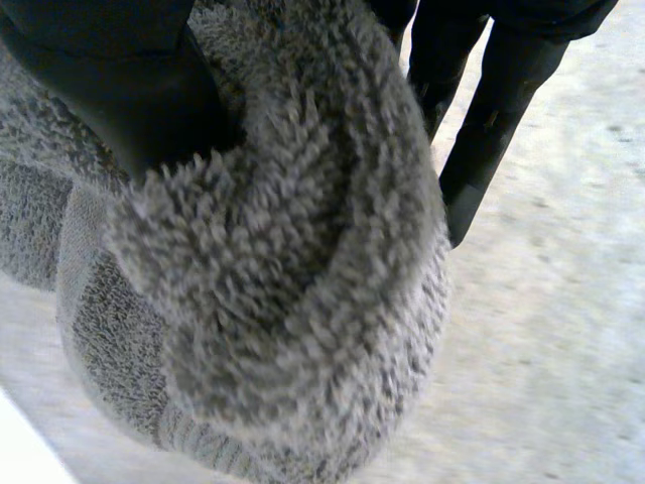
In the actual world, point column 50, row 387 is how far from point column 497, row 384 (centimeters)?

53.4 cm

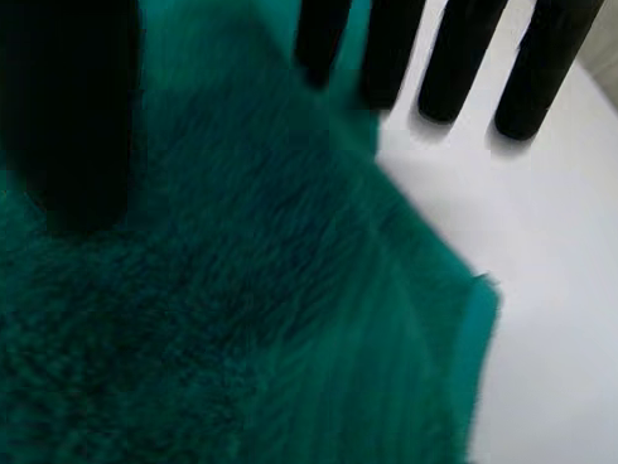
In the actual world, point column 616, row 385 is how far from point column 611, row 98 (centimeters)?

38.8 cm

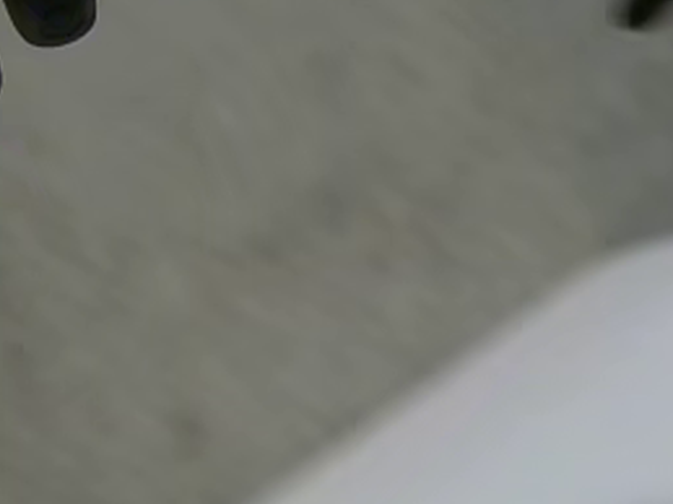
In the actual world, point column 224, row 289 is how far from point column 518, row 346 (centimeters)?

23.3 cm

